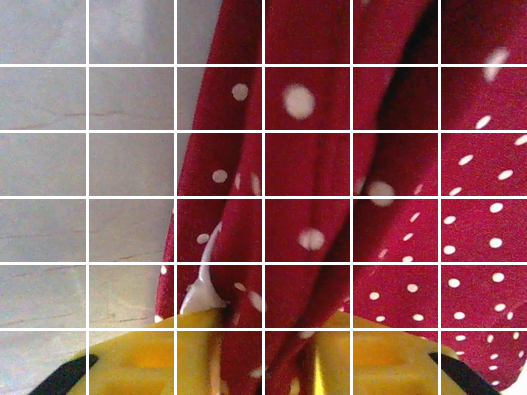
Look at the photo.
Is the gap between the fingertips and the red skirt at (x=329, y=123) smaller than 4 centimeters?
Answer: no
